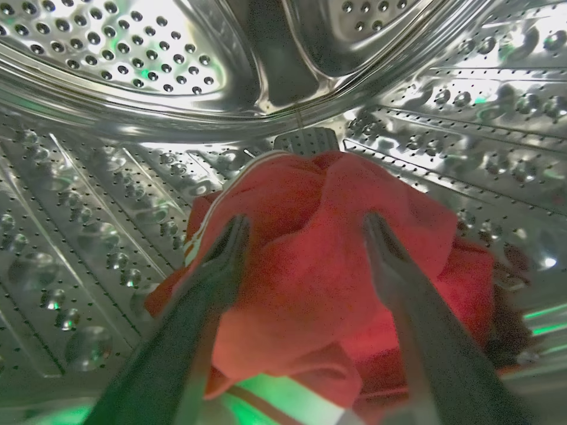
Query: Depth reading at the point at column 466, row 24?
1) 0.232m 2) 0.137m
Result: 1) 0.232m
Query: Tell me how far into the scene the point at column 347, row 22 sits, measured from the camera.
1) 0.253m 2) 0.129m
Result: 1) 0.253m
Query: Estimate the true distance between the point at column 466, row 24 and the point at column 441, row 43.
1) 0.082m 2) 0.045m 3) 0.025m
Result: 3) 0.025m
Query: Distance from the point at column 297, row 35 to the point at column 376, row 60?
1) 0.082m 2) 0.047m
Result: 1) 0.082m
